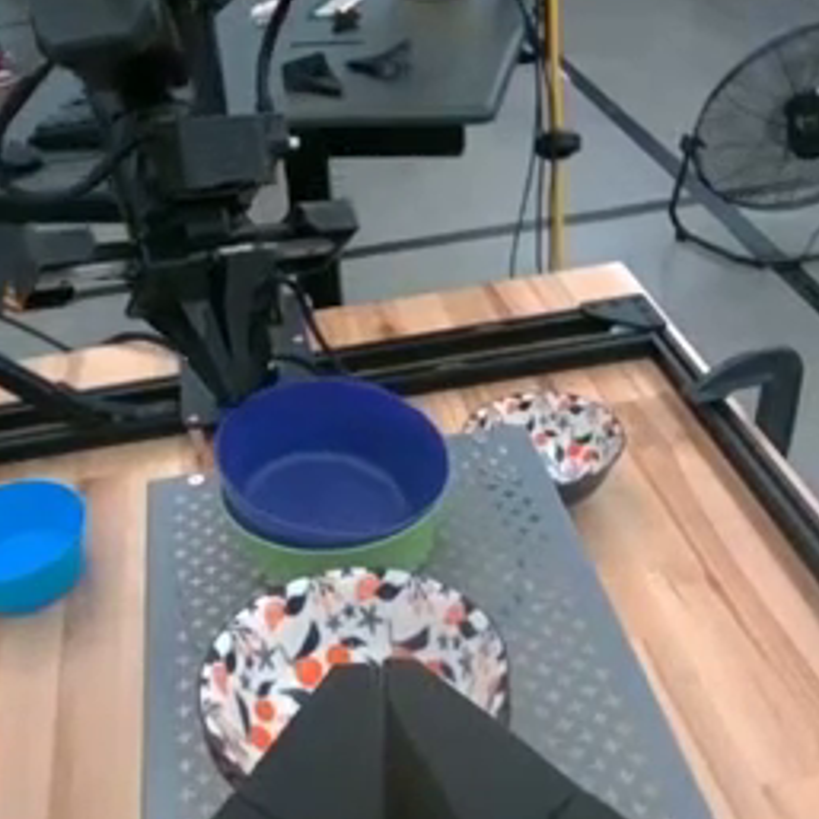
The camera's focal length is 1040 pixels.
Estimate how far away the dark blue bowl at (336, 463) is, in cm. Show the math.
Physical size ≈ 12.0 cm
Opposite edges: (218, 463), (447, 463)
Size in the image = 447 − 218 = 229 px
Distance from the camera = focal length × physical size / size in the image = 1040 × 12.0 / 229 = 54.5 cm
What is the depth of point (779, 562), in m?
0.719
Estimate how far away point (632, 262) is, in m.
2.830
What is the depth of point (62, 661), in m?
0.737
